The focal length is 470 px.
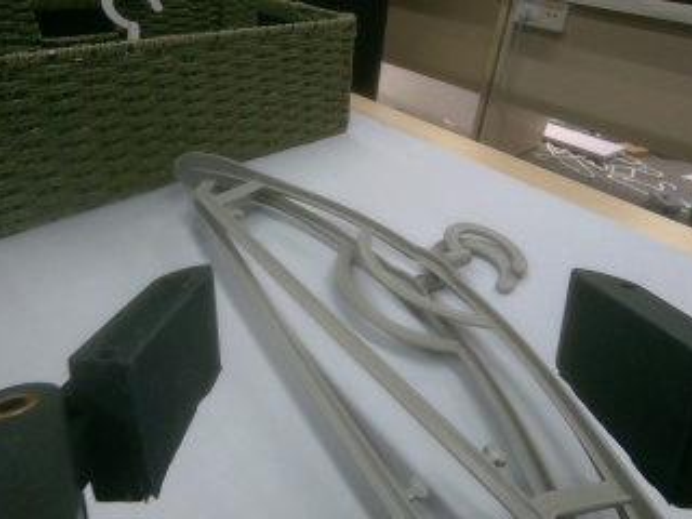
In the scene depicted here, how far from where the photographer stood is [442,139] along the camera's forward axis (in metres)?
0.58

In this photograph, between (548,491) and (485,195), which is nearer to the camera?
(548,491)

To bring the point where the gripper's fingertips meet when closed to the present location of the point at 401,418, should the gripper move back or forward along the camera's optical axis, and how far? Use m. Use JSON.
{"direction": "forward", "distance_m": 0.127}

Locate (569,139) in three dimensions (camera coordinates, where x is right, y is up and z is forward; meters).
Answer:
(1.104, 0.592, 2.310)

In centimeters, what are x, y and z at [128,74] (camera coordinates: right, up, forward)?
(-16.1, 13.8, 34.8)

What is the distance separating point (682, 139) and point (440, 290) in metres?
1.52

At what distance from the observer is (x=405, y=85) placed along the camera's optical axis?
2.53 m

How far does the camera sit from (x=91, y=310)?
0.29 metres

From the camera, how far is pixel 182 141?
1.332ft

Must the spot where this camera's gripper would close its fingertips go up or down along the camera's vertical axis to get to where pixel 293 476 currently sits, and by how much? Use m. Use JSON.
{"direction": "down", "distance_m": 0.092}

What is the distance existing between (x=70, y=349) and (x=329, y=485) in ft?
0.54

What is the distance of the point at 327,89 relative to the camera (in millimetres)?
495

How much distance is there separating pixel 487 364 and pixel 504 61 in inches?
67.92

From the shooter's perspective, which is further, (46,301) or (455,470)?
(46,301)

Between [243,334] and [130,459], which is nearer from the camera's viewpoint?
[130,459]

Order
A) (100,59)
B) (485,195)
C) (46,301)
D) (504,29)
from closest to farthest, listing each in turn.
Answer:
(46,301)
(100,59)
(485,195)
(504,29)

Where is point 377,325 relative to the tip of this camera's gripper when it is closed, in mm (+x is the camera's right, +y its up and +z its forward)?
(10, -33, 169)

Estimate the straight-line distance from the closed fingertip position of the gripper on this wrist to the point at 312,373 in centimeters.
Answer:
15.4

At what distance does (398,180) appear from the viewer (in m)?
0.45

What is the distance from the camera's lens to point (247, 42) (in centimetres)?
40.4

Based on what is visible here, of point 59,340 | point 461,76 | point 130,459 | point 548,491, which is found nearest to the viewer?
point 130,459

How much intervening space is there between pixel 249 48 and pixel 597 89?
4.919 ft

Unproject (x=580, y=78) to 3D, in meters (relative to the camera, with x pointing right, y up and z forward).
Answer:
(0.782, 0.602, 1.558)

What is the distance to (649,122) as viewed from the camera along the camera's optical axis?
1.47 metres

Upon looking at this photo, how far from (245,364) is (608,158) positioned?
95.70 inches

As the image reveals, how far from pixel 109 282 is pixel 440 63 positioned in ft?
6.21

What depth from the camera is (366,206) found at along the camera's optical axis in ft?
1.34
